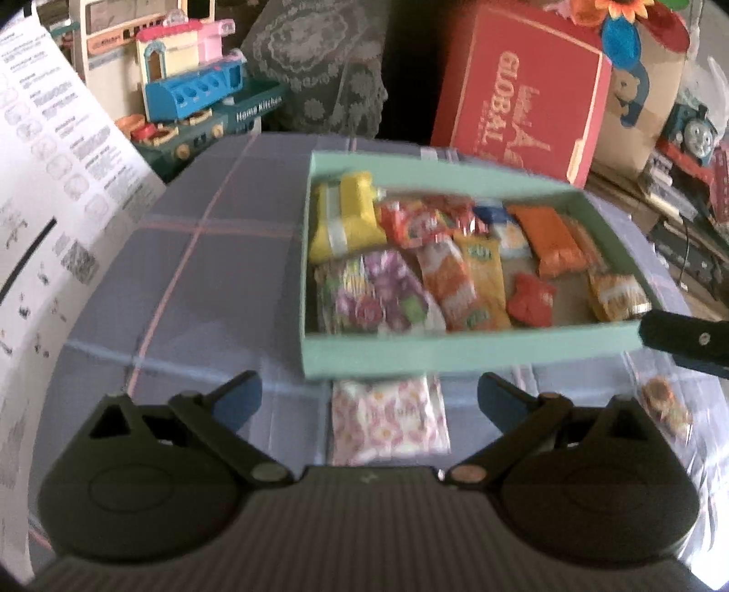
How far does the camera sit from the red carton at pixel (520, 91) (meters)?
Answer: Depth: 0.529 meters.
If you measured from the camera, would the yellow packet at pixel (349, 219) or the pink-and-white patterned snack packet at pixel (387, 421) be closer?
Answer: I'd say the pink-and-white patterned snack packet.
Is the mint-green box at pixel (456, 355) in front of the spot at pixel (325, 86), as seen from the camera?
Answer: yes
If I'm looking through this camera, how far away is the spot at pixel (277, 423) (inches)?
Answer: Approximately 8.7 inches.
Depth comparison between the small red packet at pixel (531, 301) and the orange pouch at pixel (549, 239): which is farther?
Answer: The orange pouch is further.
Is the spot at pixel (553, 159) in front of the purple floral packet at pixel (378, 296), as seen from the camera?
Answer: no
